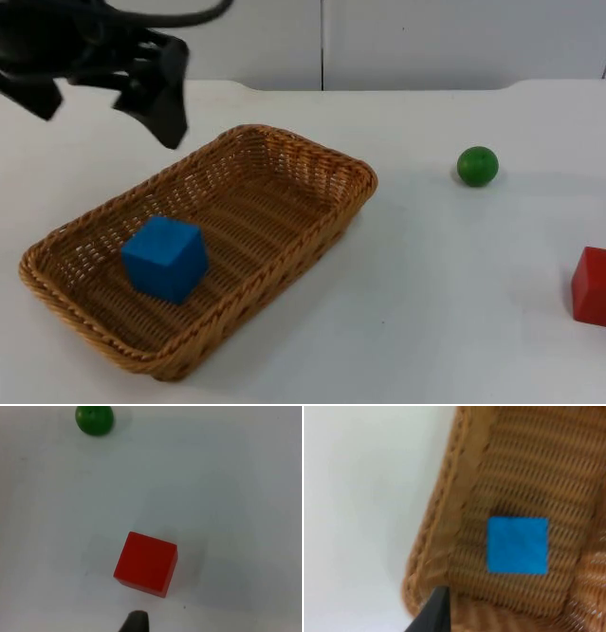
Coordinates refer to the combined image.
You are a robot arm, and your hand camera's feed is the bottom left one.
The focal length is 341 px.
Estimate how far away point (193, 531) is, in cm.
38.6
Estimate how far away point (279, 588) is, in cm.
36.1
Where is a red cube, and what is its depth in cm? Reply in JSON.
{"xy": [146, 564], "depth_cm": 32.5}
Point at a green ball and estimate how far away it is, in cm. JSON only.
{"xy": [93, 415], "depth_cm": 40.5}
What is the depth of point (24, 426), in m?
0.44
